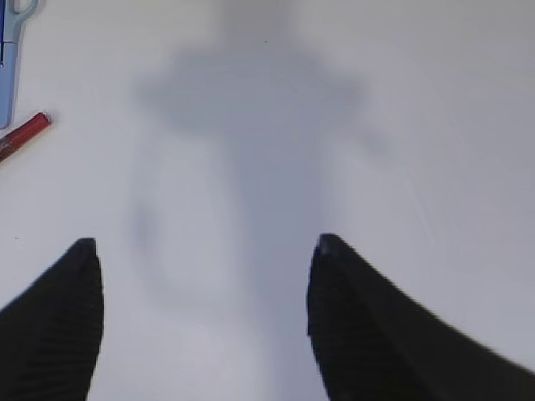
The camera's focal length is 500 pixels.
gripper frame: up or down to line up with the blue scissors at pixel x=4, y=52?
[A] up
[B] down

[B] down

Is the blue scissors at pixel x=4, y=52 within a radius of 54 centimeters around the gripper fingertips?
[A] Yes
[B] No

[A] Yes

